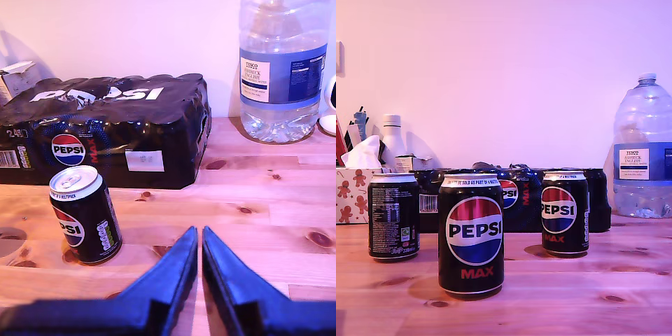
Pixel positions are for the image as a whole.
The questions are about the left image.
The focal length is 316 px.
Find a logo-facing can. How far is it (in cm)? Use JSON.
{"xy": [86, 213], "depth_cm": 36.0}
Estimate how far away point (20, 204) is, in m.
0.53
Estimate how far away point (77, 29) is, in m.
0.69
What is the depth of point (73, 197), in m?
0.35
